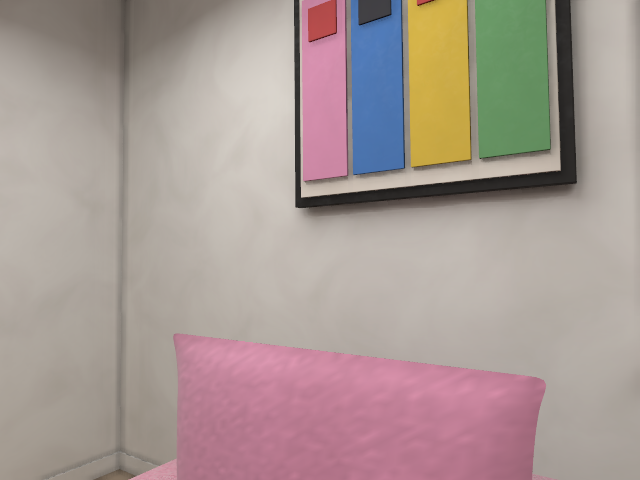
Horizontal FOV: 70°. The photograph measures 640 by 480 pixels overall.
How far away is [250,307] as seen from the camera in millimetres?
2003

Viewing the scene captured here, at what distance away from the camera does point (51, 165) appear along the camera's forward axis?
2252 millimetres

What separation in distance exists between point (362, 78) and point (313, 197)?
465 mm

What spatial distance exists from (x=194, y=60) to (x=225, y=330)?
1.322 m

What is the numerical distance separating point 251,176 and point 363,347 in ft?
2.905

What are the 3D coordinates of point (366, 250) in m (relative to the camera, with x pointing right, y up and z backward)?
(0.171, -0.039, -1.693)

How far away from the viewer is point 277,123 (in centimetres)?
195.2

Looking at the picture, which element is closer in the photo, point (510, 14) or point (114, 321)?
point (510, 14)

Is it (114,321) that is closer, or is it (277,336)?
(277,336)

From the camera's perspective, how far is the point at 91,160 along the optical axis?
7.945ft

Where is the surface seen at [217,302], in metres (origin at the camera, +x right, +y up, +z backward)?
(-0.473, -0.288, -2.118)

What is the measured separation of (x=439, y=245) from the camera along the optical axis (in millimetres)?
1539

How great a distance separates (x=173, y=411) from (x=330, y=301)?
3.584 feet

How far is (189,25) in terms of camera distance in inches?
90.31

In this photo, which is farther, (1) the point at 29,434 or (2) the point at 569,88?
(1) the point at 29,434

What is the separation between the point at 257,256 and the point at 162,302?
68.2 centimetres

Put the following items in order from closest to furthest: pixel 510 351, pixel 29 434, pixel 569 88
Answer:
pixel 569 88
pixel 510 351
pixel 29 434

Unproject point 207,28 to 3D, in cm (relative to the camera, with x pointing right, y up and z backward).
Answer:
(-54.4, 102.2, -221.9)

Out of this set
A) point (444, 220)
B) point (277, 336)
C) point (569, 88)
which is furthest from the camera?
point (277, 336)

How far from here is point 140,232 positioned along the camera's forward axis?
2.462 meters

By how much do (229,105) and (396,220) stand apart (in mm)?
1008

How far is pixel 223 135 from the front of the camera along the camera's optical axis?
2.133 metres

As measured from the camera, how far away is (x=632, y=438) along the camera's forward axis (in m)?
1.226
